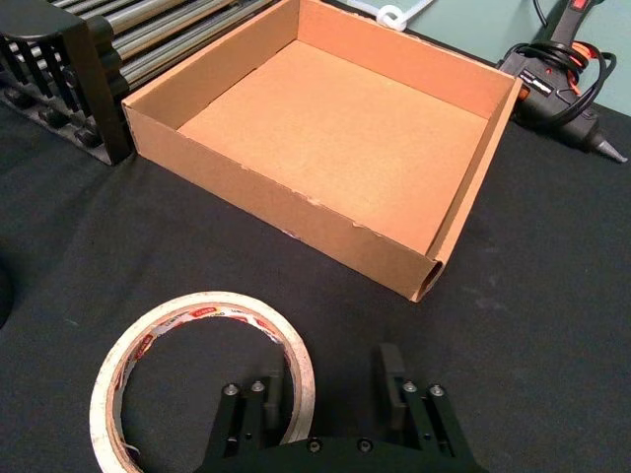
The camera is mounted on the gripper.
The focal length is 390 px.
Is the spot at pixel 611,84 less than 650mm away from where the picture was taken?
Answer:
Yes
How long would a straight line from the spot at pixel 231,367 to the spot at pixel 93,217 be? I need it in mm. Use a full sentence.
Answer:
The 3D distance between the spot at pixel 231,367 and the spot at pixel 93,217 comes to 120mm.
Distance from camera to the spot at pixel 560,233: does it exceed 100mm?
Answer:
Yes
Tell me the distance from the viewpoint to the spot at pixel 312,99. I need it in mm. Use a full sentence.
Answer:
The distance from the camera to the spot at pixel 312,99 is 307mm.
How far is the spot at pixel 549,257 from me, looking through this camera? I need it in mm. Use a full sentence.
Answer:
From the look of it, the spot at pixel 549,257 is 240mm from the camera.
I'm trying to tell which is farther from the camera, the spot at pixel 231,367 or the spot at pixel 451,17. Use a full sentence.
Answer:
As for the spot at pixel 231,367 and the spot at pixel 451,17, the farther away is the spot at pixel 451,17.
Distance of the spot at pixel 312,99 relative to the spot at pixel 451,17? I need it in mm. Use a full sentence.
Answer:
The spot at pixel 451,17 and the spot at pixel 312,99 are 182mm apart.
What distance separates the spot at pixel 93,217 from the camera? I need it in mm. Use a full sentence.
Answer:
From where the picture was taken, the spot at pixel 93,217 is about 219mm away.
